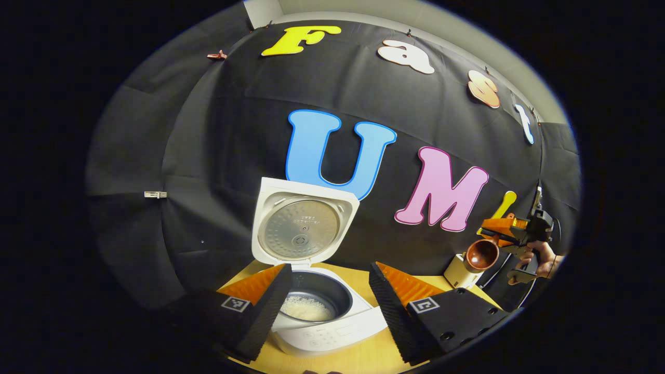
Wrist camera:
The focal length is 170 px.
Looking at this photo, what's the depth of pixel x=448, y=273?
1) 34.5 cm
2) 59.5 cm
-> 2)
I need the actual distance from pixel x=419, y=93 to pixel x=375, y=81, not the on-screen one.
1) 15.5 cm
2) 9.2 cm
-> 1)
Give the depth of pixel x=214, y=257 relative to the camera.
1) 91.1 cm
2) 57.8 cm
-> 2)
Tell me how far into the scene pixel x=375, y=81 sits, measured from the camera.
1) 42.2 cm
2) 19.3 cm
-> 1)
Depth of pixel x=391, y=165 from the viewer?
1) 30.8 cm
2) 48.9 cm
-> 2)
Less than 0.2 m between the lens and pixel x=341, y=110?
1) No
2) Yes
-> 1)
